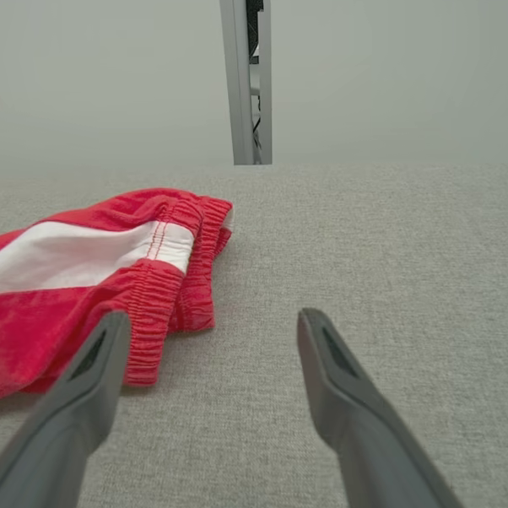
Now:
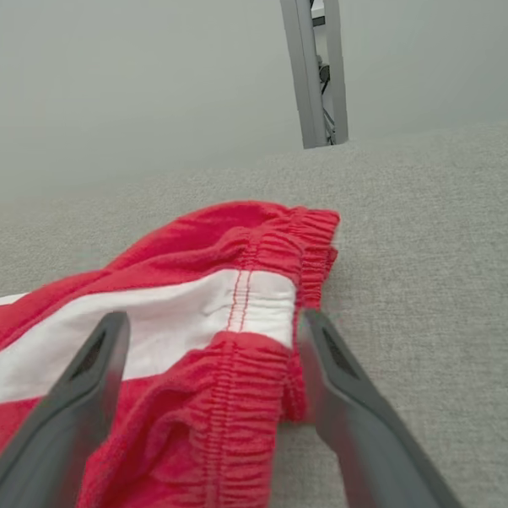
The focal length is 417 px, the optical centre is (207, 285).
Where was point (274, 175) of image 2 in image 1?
[199, 180]
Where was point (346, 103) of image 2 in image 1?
[272, 134]
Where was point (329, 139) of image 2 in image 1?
[256, 164]
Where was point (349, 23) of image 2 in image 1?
[279, 69]
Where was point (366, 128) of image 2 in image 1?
[287, 159]
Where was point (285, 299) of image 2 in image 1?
[186, 244]
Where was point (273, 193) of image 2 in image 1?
[195, 193]
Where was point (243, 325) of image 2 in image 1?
[156, 256]
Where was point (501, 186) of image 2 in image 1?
[354, 204]
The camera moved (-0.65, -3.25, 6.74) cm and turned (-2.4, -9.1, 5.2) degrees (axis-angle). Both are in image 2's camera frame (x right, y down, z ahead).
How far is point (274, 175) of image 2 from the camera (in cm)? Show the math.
Same point in image 1: (199, 180)
Lens distortion: small
Corrected for the turn = (199, 180) rotated by (2.4, 9.1, -5.2) degrees = (255, 158)
Parallax in x = 255 - 274 = -19 px
Pixels from centre = 255 - 207 = 48 px
Depth = (focal length × move right - pixels from centre × move ahead) / parallax = (417 × (-0.65) - 48 × 6.74) / (-19) = (-271.05 - 323.52) / (-19) = -594.57 / (-19) = 31.3 cm
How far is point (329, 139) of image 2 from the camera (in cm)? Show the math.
Same point in image 1: (256, 164)
Lens distortion: small
Corrected for the turn = (256, 164) rotated by (2.4, 9.1, -5.2) degrees = (313, 134)
Parallax in x = 313 - 329 = -16 px
Pixels from centre = 313 - 207 = 106 px
Depth = (focal length × move right - pixels from centre × move ahead) / parallax = (417 × (-0.65) - 106 × 6.74) / (-16) = (-271.05 - 714.44) / (-16) = -985.49 / (-16) = 61.6 cm
